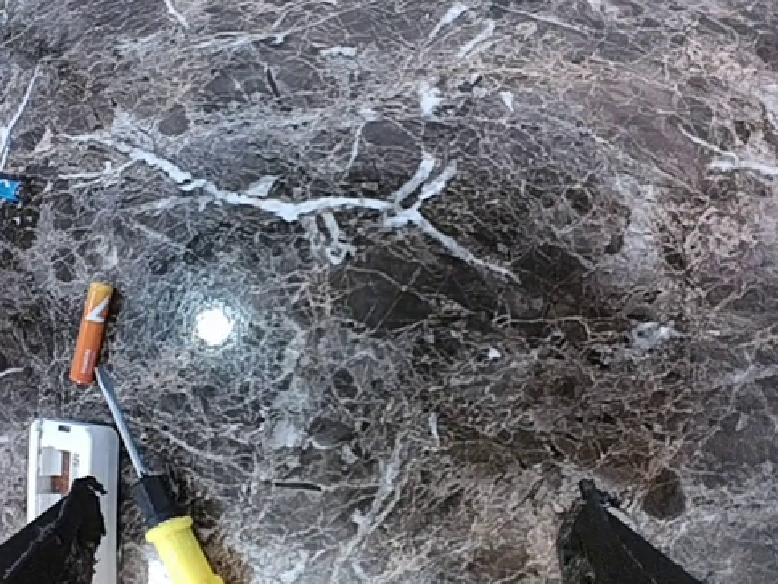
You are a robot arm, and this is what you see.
Should a rope on the orange battery located at (x=97, y=304) be pulled leftwards to centre it in the frame? no
Does hugging the right side of the frame give less or more clearance from the orange battery located at (x=97, y=304) than hugging the left side? more
